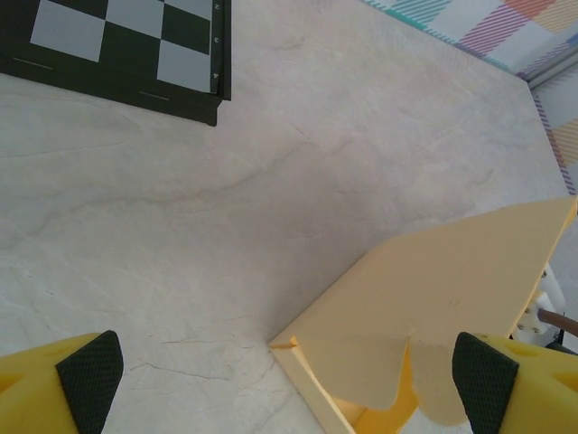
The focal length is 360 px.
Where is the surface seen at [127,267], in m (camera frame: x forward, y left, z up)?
(0.250, 0.111, -0.035)

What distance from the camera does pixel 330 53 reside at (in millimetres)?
446

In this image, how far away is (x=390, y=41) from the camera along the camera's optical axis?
20.77 inches

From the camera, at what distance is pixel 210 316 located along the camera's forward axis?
267mm

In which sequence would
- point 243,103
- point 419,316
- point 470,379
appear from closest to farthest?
point 470,379, point 419,316, point 243,103

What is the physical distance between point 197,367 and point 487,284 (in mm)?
195

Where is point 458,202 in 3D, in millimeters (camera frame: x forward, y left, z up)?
(473, -234, 22)

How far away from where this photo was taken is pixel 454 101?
56.1 cm

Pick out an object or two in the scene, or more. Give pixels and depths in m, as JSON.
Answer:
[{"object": "box", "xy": [433, 299], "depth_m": 0.203}]

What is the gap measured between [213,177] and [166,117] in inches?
2.59

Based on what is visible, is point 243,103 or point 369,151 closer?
point 243,103

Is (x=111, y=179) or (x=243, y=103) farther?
(x=243, y=103)

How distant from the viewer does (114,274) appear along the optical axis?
24.5 centimetres

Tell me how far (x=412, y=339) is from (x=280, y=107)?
27.2 cm

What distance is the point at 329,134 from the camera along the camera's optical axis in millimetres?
395

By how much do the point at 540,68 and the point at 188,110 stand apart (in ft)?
2.661

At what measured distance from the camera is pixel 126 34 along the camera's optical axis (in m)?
0.265

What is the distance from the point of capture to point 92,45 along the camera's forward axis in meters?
0.249
